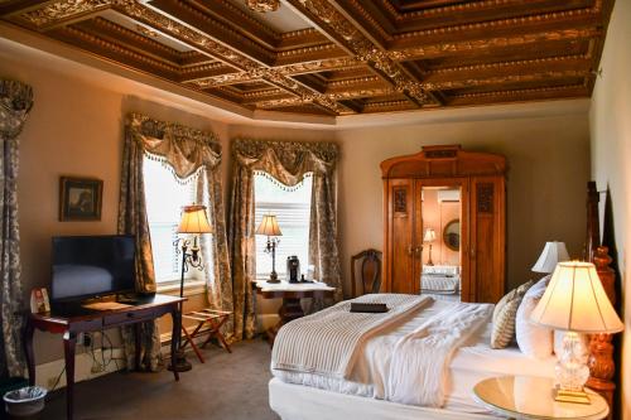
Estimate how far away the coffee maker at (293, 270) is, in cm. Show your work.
Opposite edges: (292, 255), (293, 283)
Real size ≈ 32.9 cm
Size in pixels = √((293 − 292)² + (283 − 255)²) = 28 px
Focal length ≈ 530 px
Depth = focal length × real size / size in pixels = 530 × 32.9 / 28 = 622.8 cm
